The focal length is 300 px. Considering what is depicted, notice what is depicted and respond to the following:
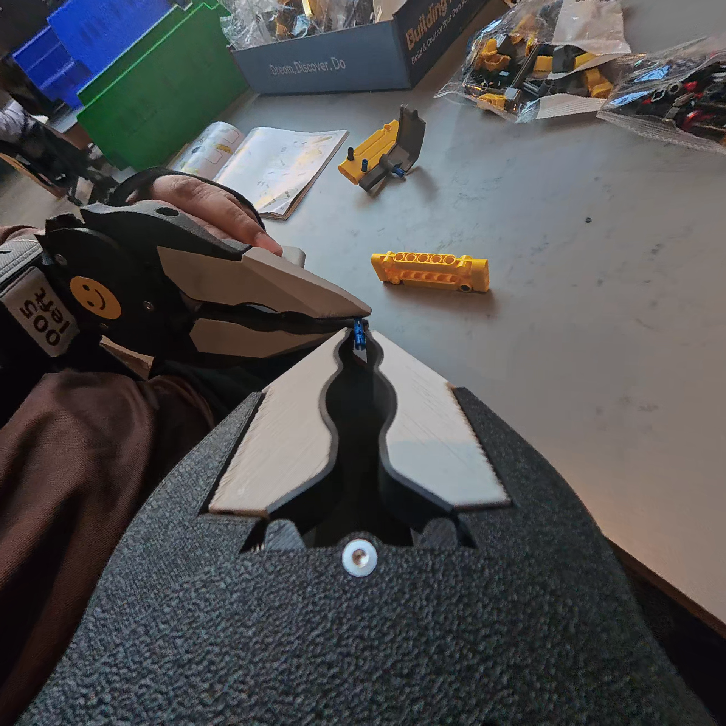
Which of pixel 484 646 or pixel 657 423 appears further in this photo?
pixel 657 423

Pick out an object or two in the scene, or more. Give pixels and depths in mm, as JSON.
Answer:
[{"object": "dark cardboard box", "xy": [326, 67], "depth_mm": 357}, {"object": "yellow smiley sticker", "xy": [95, 297], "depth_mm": 160}, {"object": "small blue pin", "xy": [358, 338], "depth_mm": 144}, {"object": "grey table", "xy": [570, 353], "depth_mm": 151}, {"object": "open instruction booklet", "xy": [275, 165], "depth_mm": 353}]

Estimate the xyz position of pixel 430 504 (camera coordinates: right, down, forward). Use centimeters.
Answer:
(1.4, 3.0, 6.5)

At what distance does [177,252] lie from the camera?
0.14m

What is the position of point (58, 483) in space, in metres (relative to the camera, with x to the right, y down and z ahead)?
(-0.204, 0.081, 0.204)

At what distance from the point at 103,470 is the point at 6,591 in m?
0.07

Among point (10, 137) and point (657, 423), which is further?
point (10, 137)

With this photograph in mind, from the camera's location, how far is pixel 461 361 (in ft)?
0.56

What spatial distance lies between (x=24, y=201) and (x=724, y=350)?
676.2 cm

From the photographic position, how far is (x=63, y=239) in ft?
0.46

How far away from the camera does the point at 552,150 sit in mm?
210

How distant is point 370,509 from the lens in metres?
0.20

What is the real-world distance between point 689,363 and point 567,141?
0.17m

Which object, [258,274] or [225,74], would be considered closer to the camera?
[258,274]

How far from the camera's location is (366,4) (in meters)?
0.34

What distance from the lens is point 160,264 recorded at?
0.14 metres

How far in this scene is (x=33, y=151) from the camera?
221.8 cm
